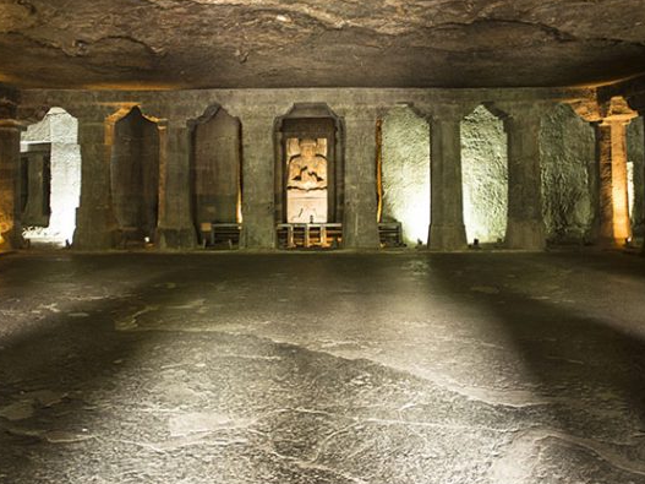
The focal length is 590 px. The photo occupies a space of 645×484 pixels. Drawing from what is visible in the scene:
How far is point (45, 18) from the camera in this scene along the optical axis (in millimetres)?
6955

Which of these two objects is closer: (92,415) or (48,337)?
(92,415)

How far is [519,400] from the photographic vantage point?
11.7ft

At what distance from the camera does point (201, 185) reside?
17262mm

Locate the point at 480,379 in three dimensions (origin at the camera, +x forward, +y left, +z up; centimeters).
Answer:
(393, -101, -86)

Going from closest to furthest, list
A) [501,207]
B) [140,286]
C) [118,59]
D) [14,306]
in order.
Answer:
[14,306] → [140,286] → [118,59] → [501,207]

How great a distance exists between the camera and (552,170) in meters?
15.3

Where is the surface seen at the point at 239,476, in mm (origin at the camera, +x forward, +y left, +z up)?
(2709, 364, -1001)

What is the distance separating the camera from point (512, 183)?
12648mm

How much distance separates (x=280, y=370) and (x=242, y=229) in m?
8.71

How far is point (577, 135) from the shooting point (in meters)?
15.2

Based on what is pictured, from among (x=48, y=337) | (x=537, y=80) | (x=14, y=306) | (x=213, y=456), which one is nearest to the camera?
(x=213, y=456)

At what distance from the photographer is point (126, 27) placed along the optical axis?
739cm

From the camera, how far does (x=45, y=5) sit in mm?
6424

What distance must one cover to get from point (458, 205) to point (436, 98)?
2.30m

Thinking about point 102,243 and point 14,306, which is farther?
point 102,243

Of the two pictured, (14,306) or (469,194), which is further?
(469,194)

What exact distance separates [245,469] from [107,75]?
956cm

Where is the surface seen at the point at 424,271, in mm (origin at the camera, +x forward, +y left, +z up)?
(9324, -1574, -421)

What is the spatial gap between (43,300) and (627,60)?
9343 mm

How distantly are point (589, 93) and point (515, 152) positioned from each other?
1881 mm

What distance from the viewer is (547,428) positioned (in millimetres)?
3186

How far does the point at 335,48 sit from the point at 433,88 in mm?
4130
